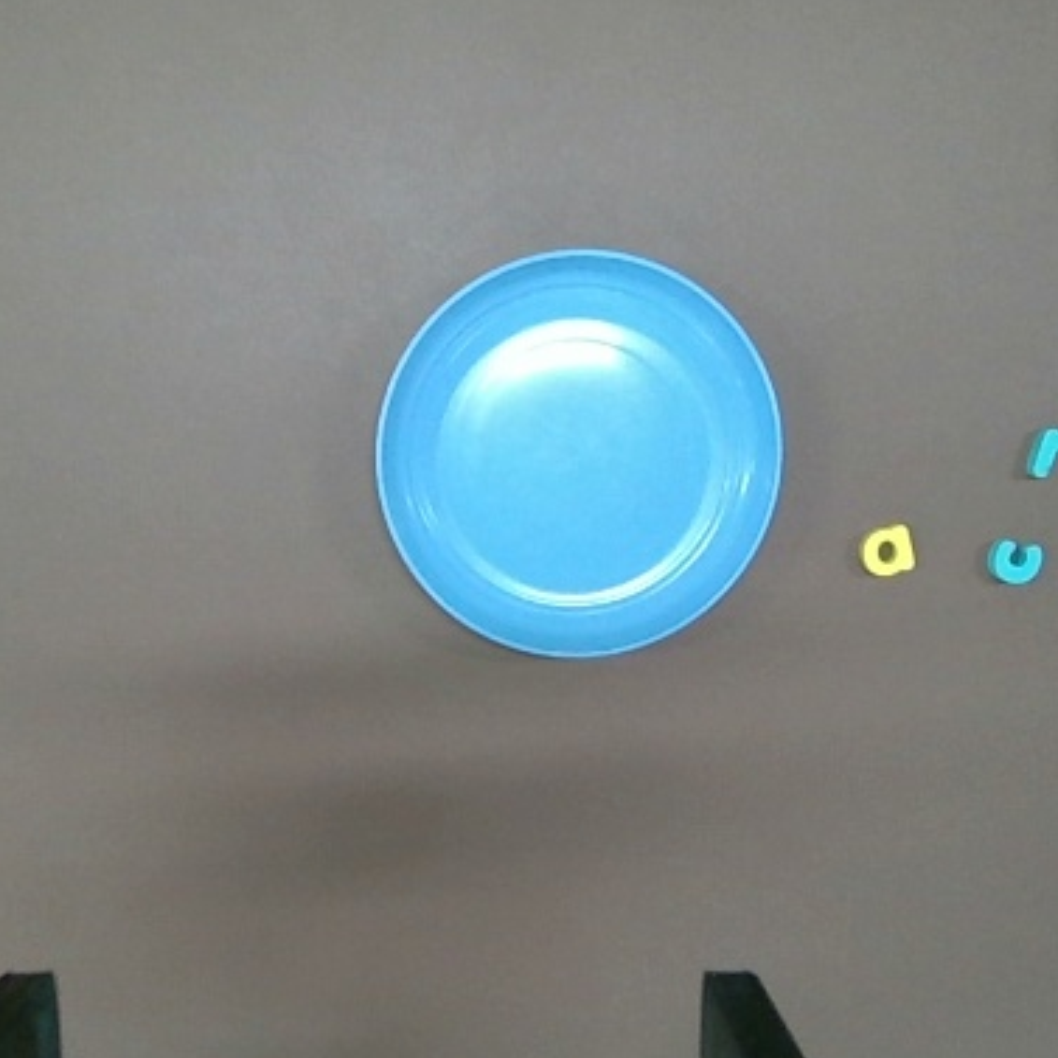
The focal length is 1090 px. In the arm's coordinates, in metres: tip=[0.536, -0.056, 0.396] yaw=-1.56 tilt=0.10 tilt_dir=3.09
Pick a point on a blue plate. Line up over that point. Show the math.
Blue plate: at (576, 447)
Going straight down, the gripper lands at: (435, 566)
Offset right in the image ≈ 0.072 m
Offset up in the image ≈ 0.056 m
Image right, in the arm's axes = (cos(yaw), sin(yaw)) = (cos(-1.56), sin(-1.56)) = (0.011, -1.000)
Image up, in the arm's axes = (-sin(yaw), cos(yaw)) = (1.000, 0.011)
Move = offset right · image right + offset up · image up = 0.072 · (0.011, -1.000) + 0.056 · (1.000, 0.011) = (0.057, -0.071) m
New position = tip + move = (0.536, -0.056) + (0.057, -0.071) = (0.593, -0.127) m
Length of the move = √(0.057² + (-0.071)²) = 0.091 m
Lined up to begin with (within 0.02 m)? 0.091 ≥ 0.02, so no
